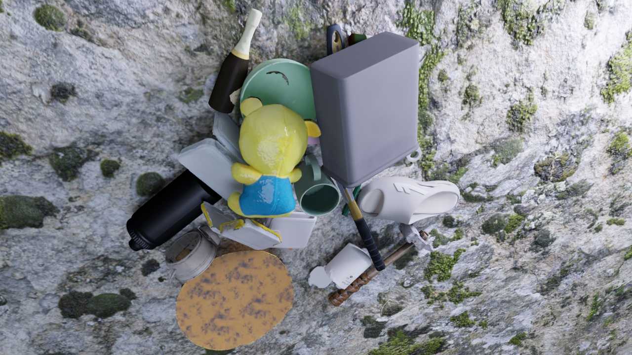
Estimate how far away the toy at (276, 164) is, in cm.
79.2
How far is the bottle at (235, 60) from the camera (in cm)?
78.4
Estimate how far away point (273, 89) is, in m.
0.78
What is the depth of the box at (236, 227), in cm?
90.3
